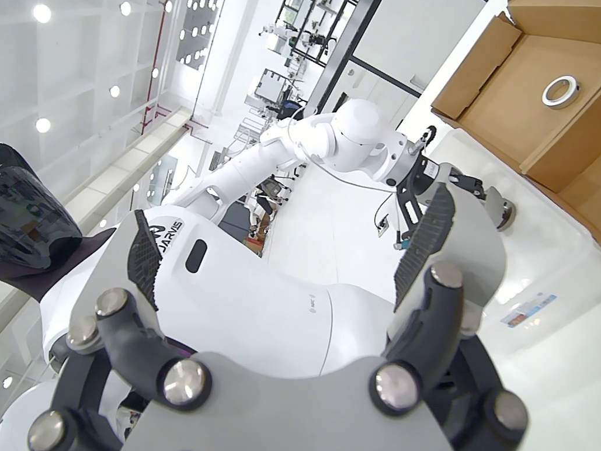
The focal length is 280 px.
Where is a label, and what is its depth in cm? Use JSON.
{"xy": [532, 306], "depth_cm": 33.4}
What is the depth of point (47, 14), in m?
3.840
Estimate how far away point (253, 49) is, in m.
6.275
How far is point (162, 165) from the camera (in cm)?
663.2
